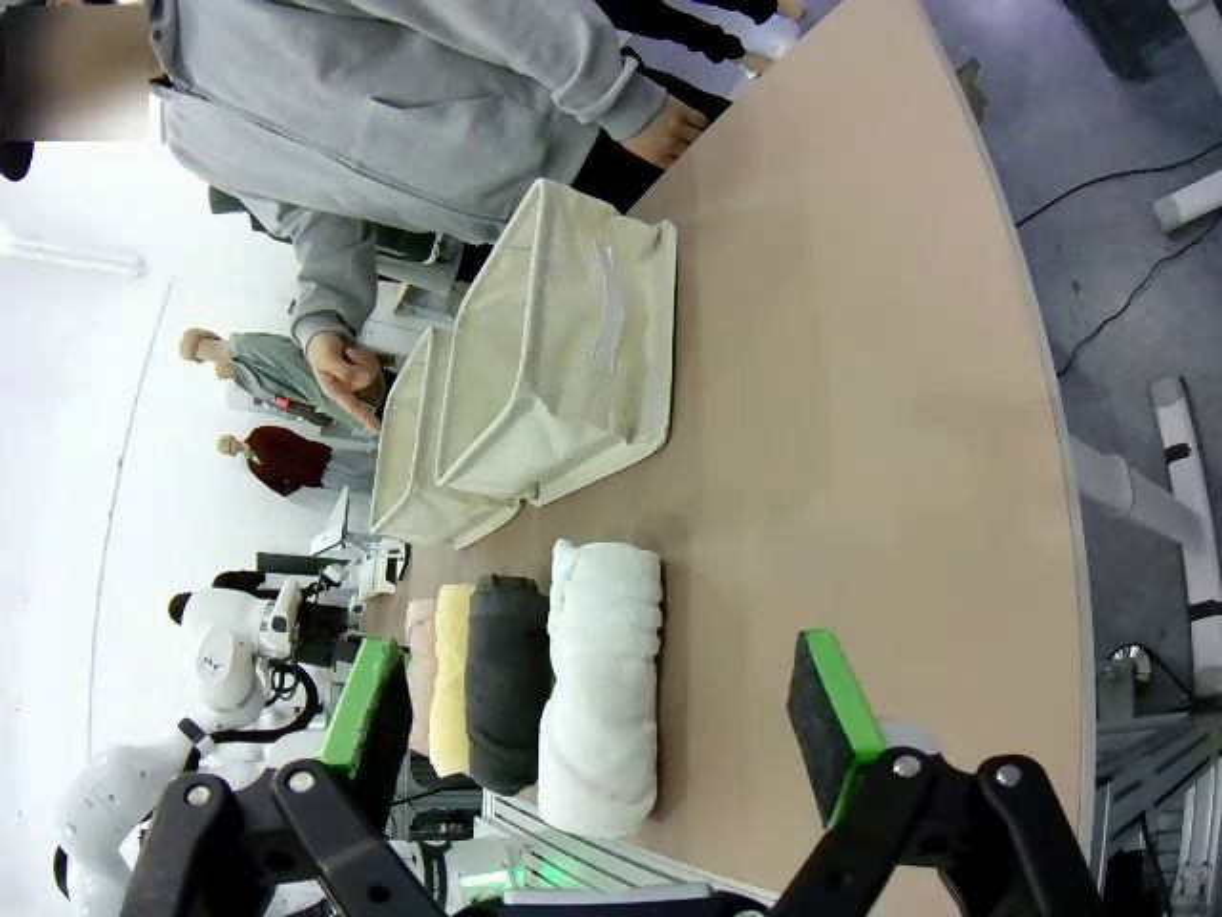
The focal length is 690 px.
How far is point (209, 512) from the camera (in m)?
4.386
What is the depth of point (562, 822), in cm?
44.3
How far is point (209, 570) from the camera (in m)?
4.278
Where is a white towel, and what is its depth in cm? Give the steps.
Position in the image: (602, 690)
Opposite edges: (552, 688), (657, 692)
Span in the image = √((657 - 552)² + (692 - 688)²) = 105 px
Physical span ≈ 7.5 cm
Depth = focal length · physical span / span in the image = 690 · 7.5 / 105 = 49.3 cm
